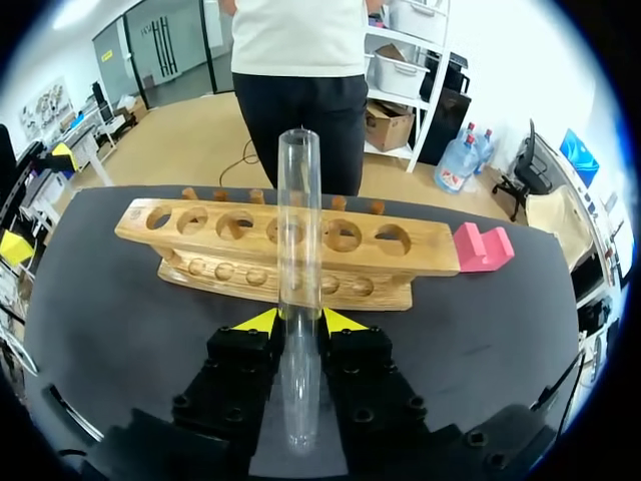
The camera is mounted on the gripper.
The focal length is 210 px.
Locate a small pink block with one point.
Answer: 481,248
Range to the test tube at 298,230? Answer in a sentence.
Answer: It's about 3.8 inches away.
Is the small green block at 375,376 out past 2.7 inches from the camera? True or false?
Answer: I'd need a view that shows the small green block, and this one doesn't.
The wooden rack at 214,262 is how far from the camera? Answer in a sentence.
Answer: The camera is 6.9 inches from the wooden rack at 214,262.
